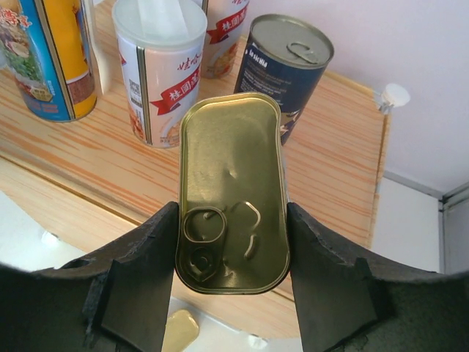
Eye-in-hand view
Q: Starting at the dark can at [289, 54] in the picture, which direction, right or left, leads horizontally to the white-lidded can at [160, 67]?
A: Left
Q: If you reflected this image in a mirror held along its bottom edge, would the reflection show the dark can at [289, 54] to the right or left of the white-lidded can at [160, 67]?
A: Right
